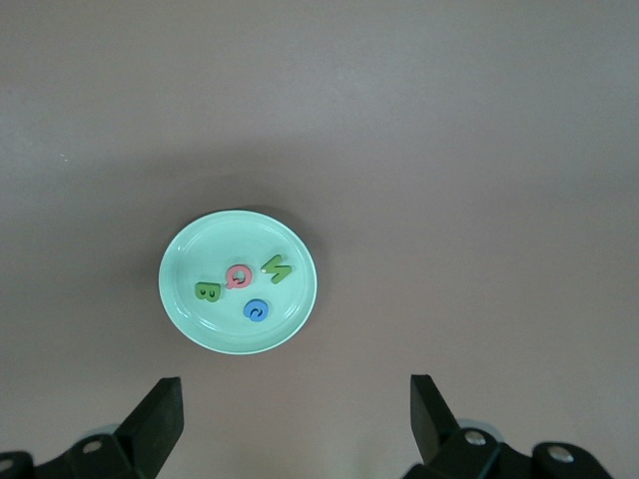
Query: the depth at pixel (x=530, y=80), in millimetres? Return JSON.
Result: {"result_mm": 472}
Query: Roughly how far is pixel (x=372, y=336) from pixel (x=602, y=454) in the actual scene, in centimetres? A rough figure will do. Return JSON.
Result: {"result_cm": 48}
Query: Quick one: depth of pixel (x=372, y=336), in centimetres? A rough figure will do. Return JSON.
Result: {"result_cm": 56}
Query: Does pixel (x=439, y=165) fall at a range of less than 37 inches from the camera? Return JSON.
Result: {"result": true}
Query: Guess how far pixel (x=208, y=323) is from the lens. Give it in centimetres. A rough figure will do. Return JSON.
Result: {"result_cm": 52}
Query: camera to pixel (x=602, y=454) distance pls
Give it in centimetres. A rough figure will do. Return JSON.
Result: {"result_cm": 65}
